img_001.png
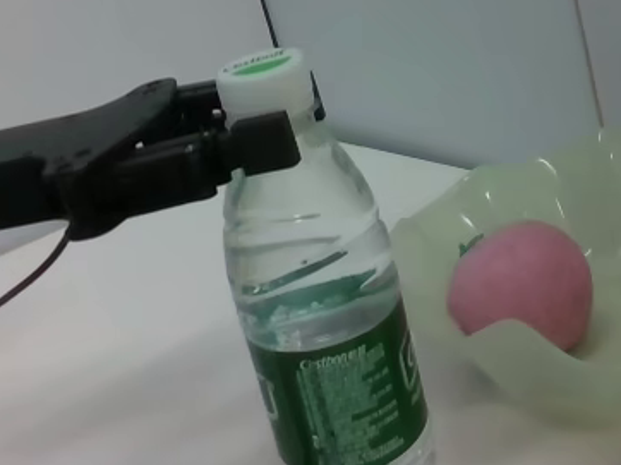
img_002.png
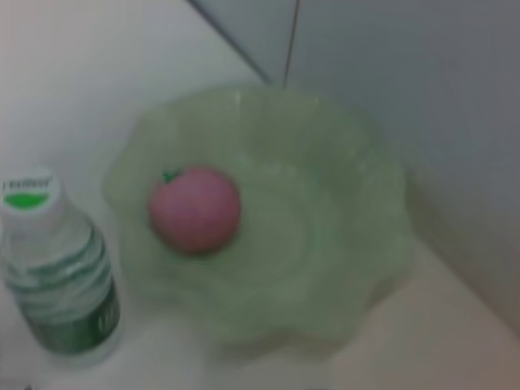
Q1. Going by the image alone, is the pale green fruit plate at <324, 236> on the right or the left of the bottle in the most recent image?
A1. right

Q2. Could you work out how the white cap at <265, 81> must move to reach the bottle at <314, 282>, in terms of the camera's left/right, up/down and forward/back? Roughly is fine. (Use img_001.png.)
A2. right by 2 cm, down by 7 cm, forward by 1 cm

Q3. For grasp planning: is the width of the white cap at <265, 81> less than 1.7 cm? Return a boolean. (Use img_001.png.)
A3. false

